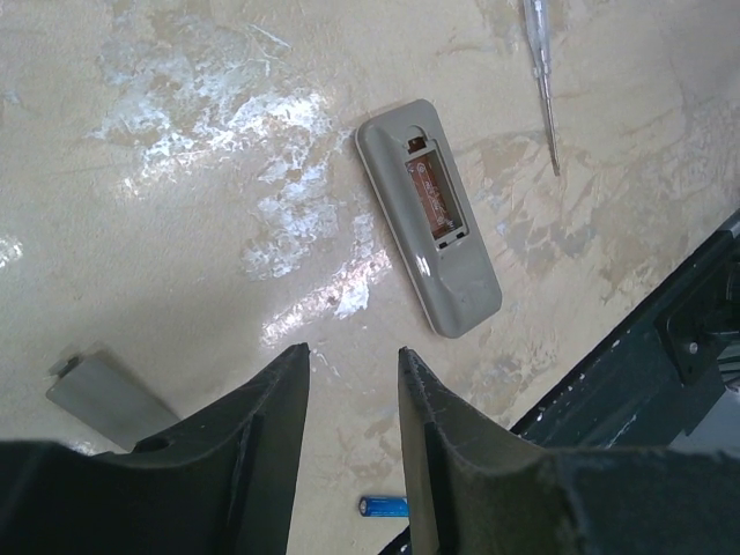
If a text caption were centered exactly between the screwdriver located at x=540, y=43 and the blue battery located at x=374, y=505, on which side of the caption would the screwdriver located at x=540, y=43 be: left or right?
Right.
Suppose the left side of the image were blacked out. Would the screwdriver located at x=540, y=43 be hidden?
No.
In standard image coordinates, where y grows downward, which of the blue battery located at x=374, y=505 or the screwdriver located at x=540, y=43 has the smaller y value?
The screwdriver.
